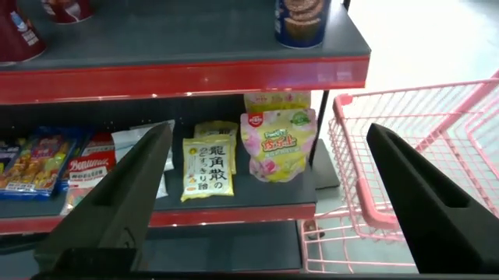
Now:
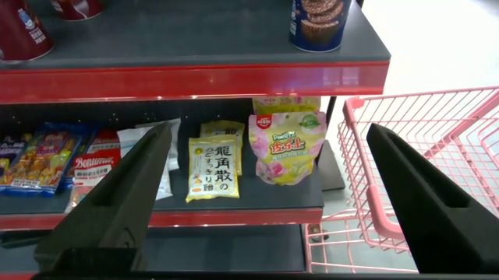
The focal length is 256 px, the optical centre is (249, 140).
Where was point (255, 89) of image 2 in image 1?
[245, 85]
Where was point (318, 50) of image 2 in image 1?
[302, 47]
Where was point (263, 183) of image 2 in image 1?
[257, 180]
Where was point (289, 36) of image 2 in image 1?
[274, 33]
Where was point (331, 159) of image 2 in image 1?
[326, 158]
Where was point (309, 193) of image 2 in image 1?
[302, 189]
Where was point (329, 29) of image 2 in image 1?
[311, 26]
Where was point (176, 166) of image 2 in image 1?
[171, 166]
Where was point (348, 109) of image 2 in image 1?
[337, 106]
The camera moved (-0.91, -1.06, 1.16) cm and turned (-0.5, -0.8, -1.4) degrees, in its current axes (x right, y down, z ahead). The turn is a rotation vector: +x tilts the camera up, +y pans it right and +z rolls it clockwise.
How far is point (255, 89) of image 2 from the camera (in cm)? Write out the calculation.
Same point in image 1: (245, 85)
Lens distortion: small
Corrected for the turn = (245, 85) rotated by (0.5, 0.8, 1.4) degrees = (250, 83)
Shift in y = 83 − 89 = -6 px, too small to triangulate
Depth ≈ 31.0 cm
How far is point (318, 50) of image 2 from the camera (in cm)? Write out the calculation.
Same point in image 1: (302, 47)
Lens distortion: small
Corrected for the turn = (302, 47) rotated by (0.5, 0.8, 1.4) degrees = (308, 46)
Shift in x = 308 − 318 = -10 px
Pixels from centre = 308 − 249 = 59 px
Depth = (focal length × move right − pixels from centre × move ahead) ÷ shift = (256 × (-0.91) − 59 × 1.16) ÷ (-10) = (-232.96 − 68.44) ÷ (-10) = -301.4 ÷ (-10) = 30.1 cm
